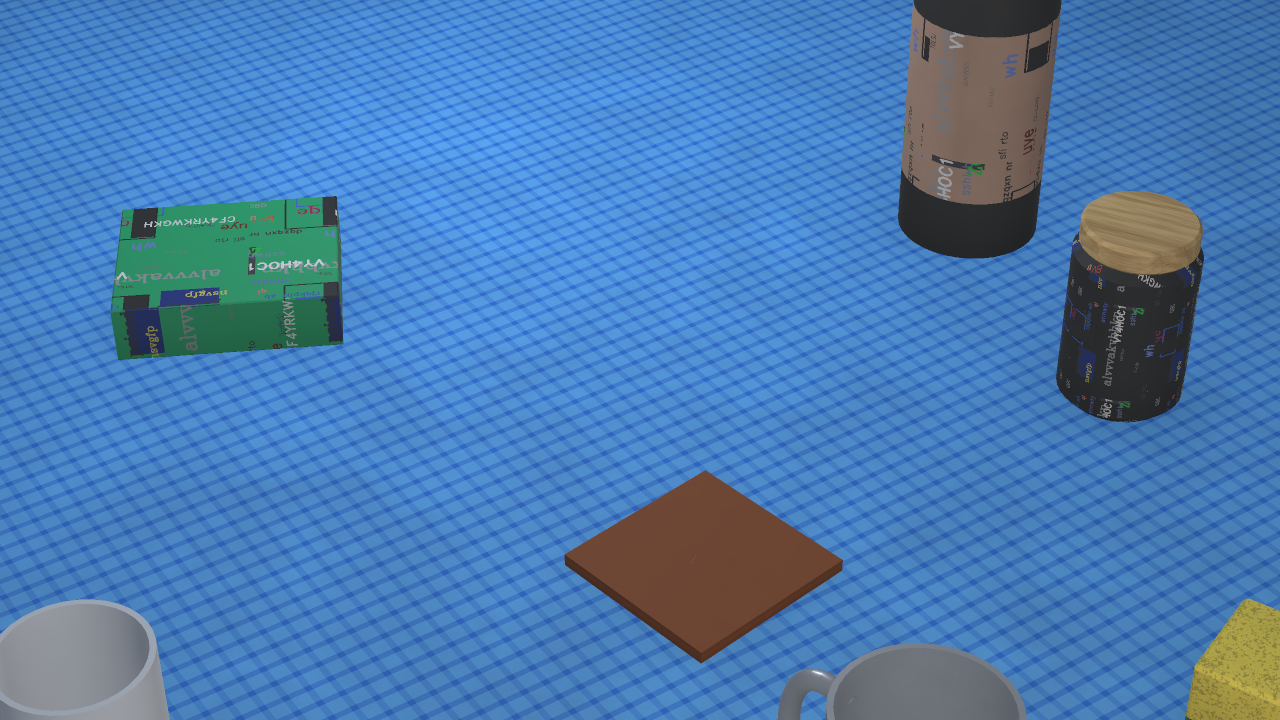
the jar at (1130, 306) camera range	4.2 ft
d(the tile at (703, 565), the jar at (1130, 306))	0.9 ft
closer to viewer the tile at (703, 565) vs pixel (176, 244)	the tile at (703, 565)
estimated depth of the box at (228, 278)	4.5 ft
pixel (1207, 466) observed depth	4.2 ft
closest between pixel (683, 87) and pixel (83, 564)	pixel (83, 564)
